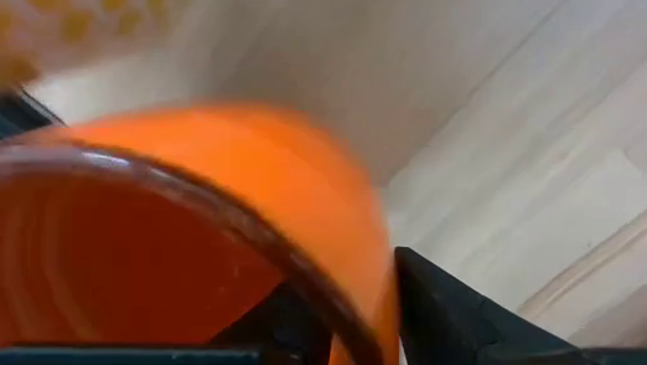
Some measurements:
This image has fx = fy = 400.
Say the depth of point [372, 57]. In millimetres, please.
178 millimetres
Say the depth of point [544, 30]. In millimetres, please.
162 millimetres
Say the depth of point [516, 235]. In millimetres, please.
191 millimetres
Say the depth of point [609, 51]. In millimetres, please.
160 millimetres
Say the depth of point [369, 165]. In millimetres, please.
193 millimetres
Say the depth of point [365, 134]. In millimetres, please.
189 millimetres
